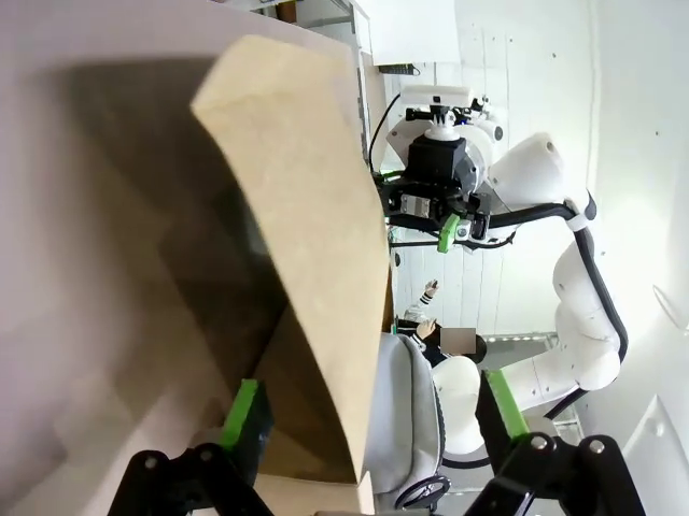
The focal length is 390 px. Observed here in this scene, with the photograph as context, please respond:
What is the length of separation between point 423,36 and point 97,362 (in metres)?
1.946

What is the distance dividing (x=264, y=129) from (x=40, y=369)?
4.53 inches

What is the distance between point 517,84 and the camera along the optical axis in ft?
8.487

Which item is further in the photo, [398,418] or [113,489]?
[398,418]

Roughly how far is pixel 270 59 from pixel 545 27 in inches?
124.40

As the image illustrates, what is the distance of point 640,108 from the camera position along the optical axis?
6.244ft

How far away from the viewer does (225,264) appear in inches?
9.21

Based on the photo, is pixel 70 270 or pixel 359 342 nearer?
pixel 70 270

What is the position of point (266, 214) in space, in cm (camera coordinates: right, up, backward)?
(-2.4, 1.5, -11.7)

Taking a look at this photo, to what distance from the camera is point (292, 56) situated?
0.163m

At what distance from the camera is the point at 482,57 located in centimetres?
254.8

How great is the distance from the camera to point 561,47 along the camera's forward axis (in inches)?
92.34

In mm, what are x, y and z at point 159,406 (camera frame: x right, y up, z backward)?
(-88, -67, -162)

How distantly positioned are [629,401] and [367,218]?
2.946m

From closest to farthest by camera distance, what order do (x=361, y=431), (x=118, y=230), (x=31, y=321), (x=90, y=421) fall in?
(x=31, y=321)
(x=90, y=421)
(x=118, y=230)
(x=361, y=431)

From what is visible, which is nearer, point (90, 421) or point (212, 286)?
point (90, 421)

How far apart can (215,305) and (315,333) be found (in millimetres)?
108

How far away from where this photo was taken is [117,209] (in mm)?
140

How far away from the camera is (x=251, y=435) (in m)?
0.116

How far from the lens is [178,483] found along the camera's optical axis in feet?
0.292

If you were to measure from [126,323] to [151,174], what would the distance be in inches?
2.66

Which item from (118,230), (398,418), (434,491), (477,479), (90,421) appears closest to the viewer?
(90,421)

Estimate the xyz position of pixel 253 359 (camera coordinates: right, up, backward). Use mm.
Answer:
(-66, -69, -271)
